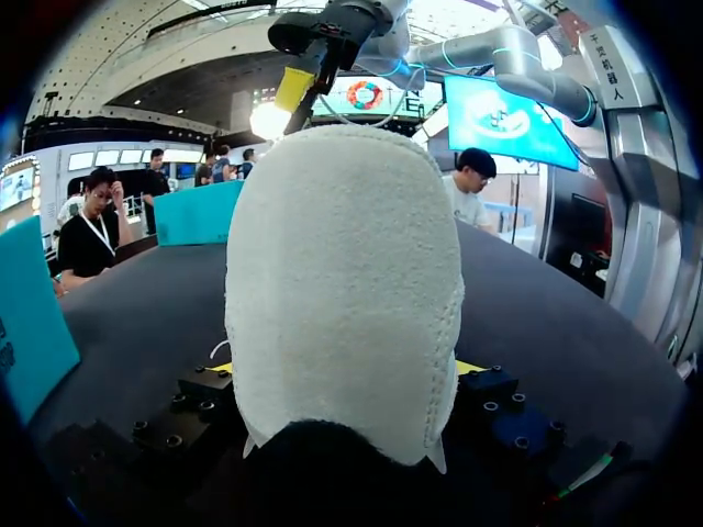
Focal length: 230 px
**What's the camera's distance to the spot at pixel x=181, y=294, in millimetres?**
Approx. 236 millimetres.

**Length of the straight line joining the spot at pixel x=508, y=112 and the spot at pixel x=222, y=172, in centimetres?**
Approx. 339.8 centimetres.

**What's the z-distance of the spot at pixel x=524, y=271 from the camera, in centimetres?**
Approx. 31.1 centimetres.

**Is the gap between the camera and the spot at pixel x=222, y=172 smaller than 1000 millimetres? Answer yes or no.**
No.

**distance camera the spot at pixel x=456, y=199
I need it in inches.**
Approx. 50.5 inches.

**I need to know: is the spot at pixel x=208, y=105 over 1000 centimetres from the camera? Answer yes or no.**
No.

